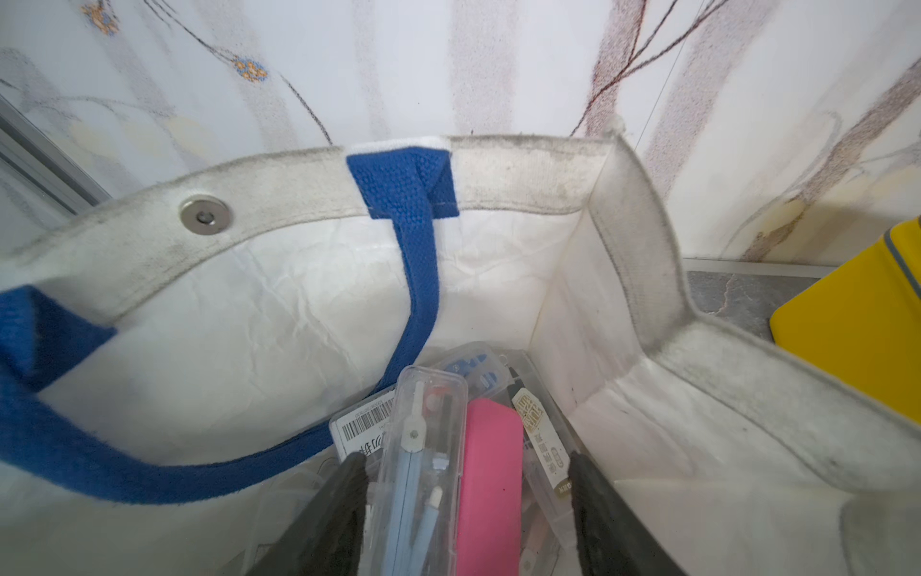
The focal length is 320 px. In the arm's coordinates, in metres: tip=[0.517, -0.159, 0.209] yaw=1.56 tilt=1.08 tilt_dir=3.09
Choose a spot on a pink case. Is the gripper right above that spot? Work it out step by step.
Pink case: at (490, 481)
Spot straight below the gripper: (454, 494)
Offset right in the picture ≈ 0.023 m
Offset up in the picture ≈ 0.007 m
Picture right, in the arm's axes = (cos(yaw), sin(yaw)) = (cos(1.56), sin(1.56)) = (0.011, 1.000)
Picture up, in the arm's axes = (-sin(yaw), cos(yaw)) = (-1.000, 0.011)
Move = offset right × picture right + offset up × picture up = 0.023 × (0.011, 1.000) + 0.007 × (-1.000, 0.011) = (-0.007, 0.023) m
Target = tip + move = (0.517, -0.159) + (-0.007, 0.023) = (0.510, -0.136) m
Distance to move = √((-0.007)² + 0.023²) = 0.024 m
Lined up (within 0.02 m)? 0.024 ≥ 0.02, so no
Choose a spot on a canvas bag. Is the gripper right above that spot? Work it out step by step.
Canvas bag: at (266, 317)
Spot straight below the gripper: (454, 494)
Offset right in the picture ≈ -0.094 m
Offset up in the picture ≈ 0.063 m
Picture right, in the arm's axes = (cos(yaw), sin(yaw)) = (cos(1.56), sin(1.56)) = (0.011, 1.000)
Picture up, in the arm's axes = (-sin(yaw), cos(yaw)) = (-1.000, 0.011)
Move = offset right × picture right + offset up × picture up = -0.094 × (0.011, 1.000) + 0.063 × (-1.000, 0.011) = (-0.064, -0.093) m
Target = tip + move = (0.517, -0.159) + (-0.064, -0.093) = (0.453, -0.252) m
Distance to move = √((-0.064)² + (-0.093)²) = 0.113 m
Lined up (within 0.02 m)? 0.113 ≥ 0.02, so no
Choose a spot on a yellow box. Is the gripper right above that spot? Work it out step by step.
Yellow box: at (849, 325)
Spot straight below the gripper: (454, 494)
Offset right in the picture ≈ 0.324 m
Offset up in the picture ≈ 0.114 m
Picture right, in the arm's axes = (cos(yaw), sin(yaw)) = (cos(1.56), sin(1.56)) = (0.011, 1.000)
Picture up, in the arm's axes = (-sin(yaw), cos(yaw)) = (-1.000, 0.011)
Move = offset right × picture right + offset up × picture up = 0.324 × (0.011, 1.000) + 0.114 × (-1.000, 0.011) = (-0.110, 0.325) m
Target = tip + move = (0.517, -0.159) + (-0.110, 0.325) = (0.407, 0.166) m
Distance to move = √((-0.110)² + 0.325²) = 0.343 m
Lined up (within 0.02 m)? 0.343 ≥ 0.02, so no
